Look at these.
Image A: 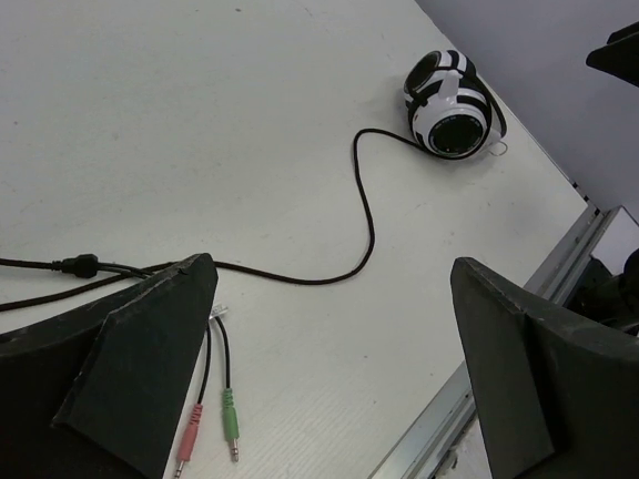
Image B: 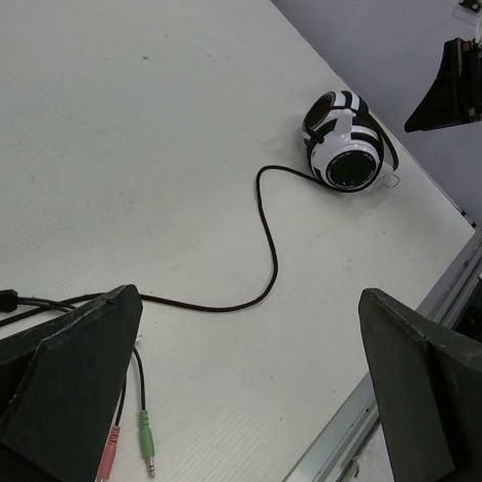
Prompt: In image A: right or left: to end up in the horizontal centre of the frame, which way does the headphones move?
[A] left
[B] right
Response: A

